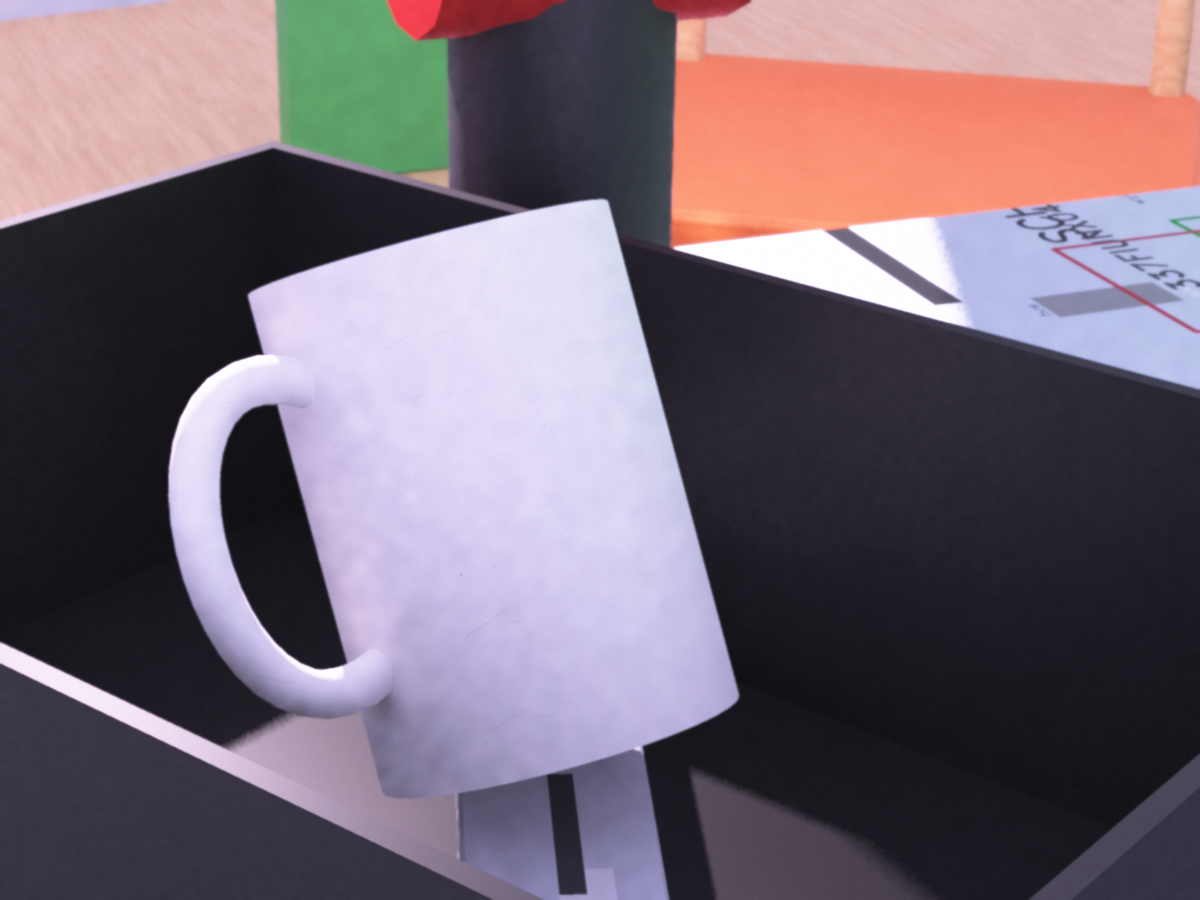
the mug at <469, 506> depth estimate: 20 inches
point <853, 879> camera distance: 23 inches
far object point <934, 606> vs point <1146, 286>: point <1146, 286>
